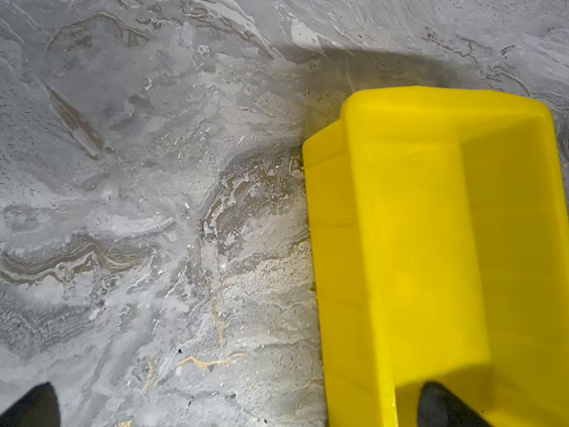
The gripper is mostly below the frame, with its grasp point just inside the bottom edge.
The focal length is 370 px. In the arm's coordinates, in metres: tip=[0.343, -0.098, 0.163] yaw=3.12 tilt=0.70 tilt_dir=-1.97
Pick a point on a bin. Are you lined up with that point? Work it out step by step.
Bin: at (436, 228)
Where the gripper would land, going straight down: (166, 326)
Error right in the image ≈ 0.225 m
Error up in the image ≈ 0.066 m
Image right, in the arm's axes = (cos(yaw), sin(yaw)) = (cos(3.12), sin(3.12)) = (-1.000, 0.022)
Image up, in the arm's axes = (-sin(yaw), cos(yaw)) = (-0.022, -1.000)
Move = error right × image right + error up × image up = 0.225 × (-1.000, 0.022) + 0.066 × (-0.022, -1.000) = (-0.226, -0.061) m
Goal = tip + move = (0.343, -0.098) + (-0.226, -0.061) = (0.117, -0.159) m
Length of the move = √((-0.226)² + (-0.061)²) = 0.234 m
Lined up (within 0.02 m)? 0.234 ≥ 0.02, so no
